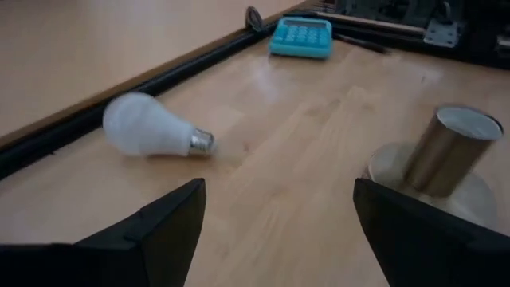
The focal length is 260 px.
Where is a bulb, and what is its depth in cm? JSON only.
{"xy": [151, 127], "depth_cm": 23.2}
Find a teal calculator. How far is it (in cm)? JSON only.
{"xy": [301, 37], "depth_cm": 45.2}
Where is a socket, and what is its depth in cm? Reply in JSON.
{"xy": [450, 151], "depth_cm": 17.8}
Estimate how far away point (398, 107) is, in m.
0.331
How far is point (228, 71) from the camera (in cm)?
40.6
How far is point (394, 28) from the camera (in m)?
0.523
